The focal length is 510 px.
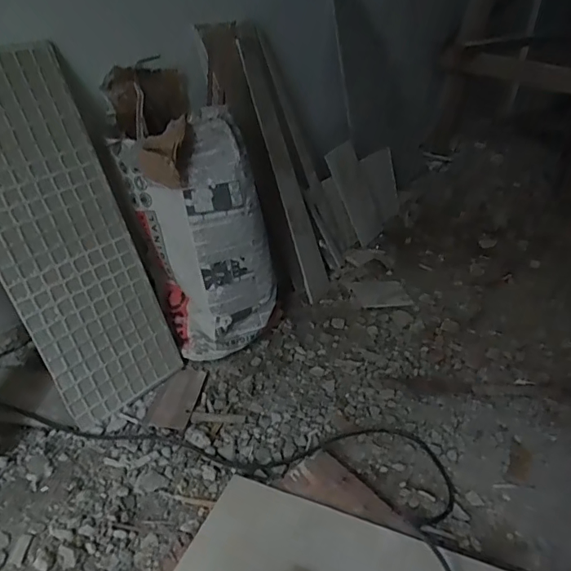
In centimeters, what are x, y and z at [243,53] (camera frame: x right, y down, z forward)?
(-9.6, -52.9, 115.2)

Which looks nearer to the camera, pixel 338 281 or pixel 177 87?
pixel 177 87

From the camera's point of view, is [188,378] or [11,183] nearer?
[11,183]

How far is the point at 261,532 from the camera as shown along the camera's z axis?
67.2 centimetres

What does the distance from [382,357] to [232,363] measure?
1.000 feet

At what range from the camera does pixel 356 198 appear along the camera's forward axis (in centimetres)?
146.2

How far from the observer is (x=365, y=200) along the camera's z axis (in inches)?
58.72

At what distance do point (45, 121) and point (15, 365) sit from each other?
459mm

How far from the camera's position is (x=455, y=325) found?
44.12 inches

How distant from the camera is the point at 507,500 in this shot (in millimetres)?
776

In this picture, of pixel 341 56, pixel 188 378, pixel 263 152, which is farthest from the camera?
pixel 341 56

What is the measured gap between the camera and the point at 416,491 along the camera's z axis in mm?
770

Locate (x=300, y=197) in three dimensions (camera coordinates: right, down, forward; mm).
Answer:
(38, -219, 1265)

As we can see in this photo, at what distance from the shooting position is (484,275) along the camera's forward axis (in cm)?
129.2

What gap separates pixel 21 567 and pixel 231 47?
1.009m

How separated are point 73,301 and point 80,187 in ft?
0.635

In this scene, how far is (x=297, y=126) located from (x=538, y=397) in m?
0.842

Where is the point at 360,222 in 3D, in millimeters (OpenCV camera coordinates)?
(217, -184, 1472)

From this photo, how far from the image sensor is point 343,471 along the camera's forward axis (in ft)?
2.525

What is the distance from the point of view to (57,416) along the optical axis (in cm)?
87.4

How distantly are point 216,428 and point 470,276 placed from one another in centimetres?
78.6

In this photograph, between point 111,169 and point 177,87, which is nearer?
point 111,169

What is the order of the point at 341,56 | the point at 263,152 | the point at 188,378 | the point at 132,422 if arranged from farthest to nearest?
the point at 341,56 > the point at 263,152 > the point at 188,378 > the point at 132,422
